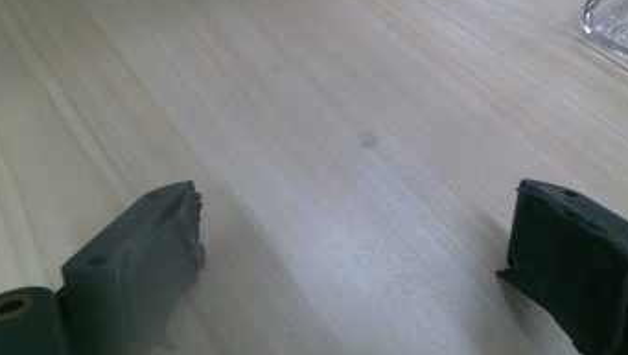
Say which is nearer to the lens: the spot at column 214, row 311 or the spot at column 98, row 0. the spot at column 214, row 311
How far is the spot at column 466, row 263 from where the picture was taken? approximately 10.0 cm
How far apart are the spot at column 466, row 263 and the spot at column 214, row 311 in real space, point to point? approximately 6.4 cm
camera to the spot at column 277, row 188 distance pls approximately 11.3 cm
